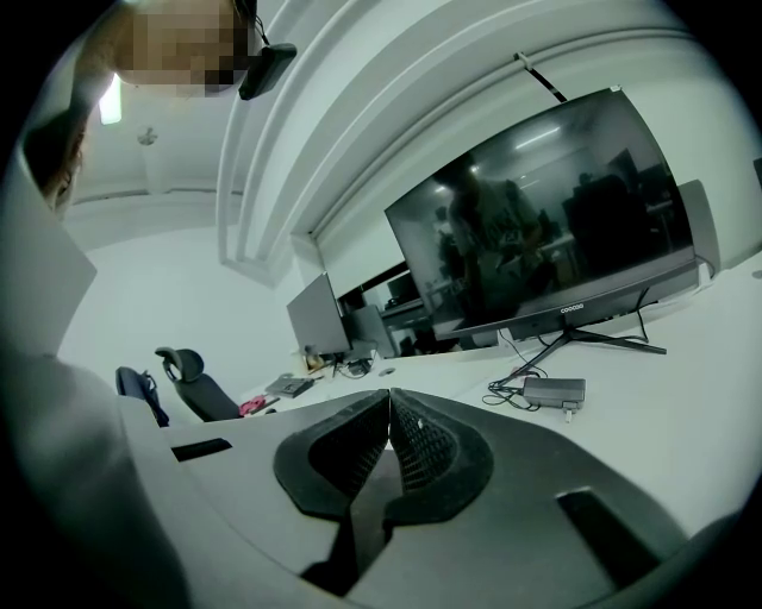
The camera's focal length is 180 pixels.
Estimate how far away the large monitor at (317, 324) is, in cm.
93.7
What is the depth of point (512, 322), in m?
0.322
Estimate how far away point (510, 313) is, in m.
0.320
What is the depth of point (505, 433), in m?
0.051
